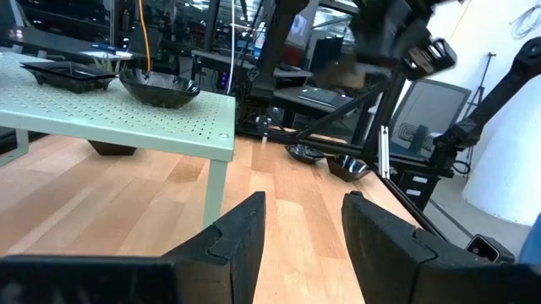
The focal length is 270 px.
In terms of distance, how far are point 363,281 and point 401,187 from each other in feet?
2.874

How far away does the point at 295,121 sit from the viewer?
1.101m

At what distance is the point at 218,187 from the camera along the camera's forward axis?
0.259 meters

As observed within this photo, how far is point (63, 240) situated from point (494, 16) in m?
3.197

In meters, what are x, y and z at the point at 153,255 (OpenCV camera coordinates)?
(-0.129, 0.109, 0.294)

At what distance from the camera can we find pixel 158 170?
0.470m

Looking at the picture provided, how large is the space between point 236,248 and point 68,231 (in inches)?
12.96

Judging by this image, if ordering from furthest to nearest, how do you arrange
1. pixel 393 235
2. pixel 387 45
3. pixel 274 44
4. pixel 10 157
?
pixel 274 44
pixel 10 157
pixel 387 45
pixel 393 235

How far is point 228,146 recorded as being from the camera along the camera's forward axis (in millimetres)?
248

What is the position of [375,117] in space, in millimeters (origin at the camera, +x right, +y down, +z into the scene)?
(299, -107, 793)

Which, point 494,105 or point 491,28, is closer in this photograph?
point 494,105

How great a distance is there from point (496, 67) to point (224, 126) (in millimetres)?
3013

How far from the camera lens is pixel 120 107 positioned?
27.3cm

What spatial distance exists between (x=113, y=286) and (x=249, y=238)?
4.2 centimetres

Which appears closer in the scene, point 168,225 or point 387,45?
point 387,45

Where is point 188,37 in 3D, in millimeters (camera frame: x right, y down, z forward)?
(-706, -985, 2289)

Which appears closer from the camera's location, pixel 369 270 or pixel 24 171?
pixel 369 270

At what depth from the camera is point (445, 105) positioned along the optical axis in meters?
1.214

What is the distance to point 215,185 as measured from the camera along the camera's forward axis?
0.258 m

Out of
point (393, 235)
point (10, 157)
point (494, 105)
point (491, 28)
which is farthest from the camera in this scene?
point (491, 28)

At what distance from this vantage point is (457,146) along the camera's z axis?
825 millimetres

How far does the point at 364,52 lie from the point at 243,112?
480 mm

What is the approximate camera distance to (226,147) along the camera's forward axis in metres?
0.245
